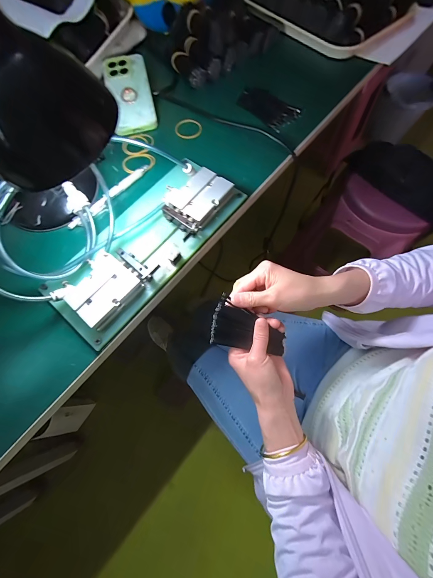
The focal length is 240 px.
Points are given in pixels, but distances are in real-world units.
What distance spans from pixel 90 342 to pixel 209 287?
830mm

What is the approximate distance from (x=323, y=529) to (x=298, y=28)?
759 millimetres

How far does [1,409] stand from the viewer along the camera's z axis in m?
0.270

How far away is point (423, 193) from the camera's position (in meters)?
0.602

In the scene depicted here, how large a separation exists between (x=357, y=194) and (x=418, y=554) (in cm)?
70.7

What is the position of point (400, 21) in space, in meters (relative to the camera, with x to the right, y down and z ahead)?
(0.349, -0.505, 0.460)

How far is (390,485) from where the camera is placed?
18.1cm

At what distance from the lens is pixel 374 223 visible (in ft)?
2.134

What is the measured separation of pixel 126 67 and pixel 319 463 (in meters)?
0.659

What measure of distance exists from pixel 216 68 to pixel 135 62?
14.3 cm

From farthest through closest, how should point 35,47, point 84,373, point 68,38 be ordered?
1. point 68,38
2. point 84,373
3. point 35,47

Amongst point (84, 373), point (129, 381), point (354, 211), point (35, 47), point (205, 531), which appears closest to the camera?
point (35, 47)

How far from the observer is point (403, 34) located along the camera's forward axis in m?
0.468

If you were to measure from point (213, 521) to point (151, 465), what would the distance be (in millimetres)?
254

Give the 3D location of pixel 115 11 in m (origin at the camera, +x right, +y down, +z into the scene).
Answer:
(-0.187, -0.513, 0.450)

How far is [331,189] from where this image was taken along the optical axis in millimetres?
765

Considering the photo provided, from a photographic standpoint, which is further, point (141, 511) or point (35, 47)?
point (141, 511)

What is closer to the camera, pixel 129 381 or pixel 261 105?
pixel 261 105

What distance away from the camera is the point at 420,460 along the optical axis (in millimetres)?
176

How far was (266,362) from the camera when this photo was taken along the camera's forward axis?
11.31 inches

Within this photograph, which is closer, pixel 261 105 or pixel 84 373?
pixel 84 373

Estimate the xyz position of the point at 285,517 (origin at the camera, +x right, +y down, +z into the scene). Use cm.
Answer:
(7.1, 23.6, 25.1)

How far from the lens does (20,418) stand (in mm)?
267
